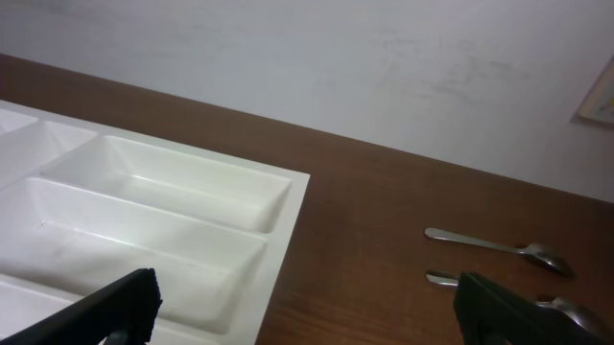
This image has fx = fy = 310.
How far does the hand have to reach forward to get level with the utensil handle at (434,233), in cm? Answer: approximately 26.3 cm
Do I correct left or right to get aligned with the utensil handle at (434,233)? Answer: right
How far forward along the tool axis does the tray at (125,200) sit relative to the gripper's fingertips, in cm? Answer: approximately 18.1 cm
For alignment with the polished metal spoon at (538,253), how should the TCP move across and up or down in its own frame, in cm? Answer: 29.6 cm right; 18.6 cm down
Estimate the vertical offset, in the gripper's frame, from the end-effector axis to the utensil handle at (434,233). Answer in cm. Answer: 17.0 cm down
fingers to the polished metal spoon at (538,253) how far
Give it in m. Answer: approximately 0.426 m
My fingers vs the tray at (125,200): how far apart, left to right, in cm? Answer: 17.0 cm left
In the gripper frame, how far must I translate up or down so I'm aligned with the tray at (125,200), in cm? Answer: 7.6 cm down
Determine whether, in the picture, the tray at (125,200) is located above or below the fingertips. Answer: above
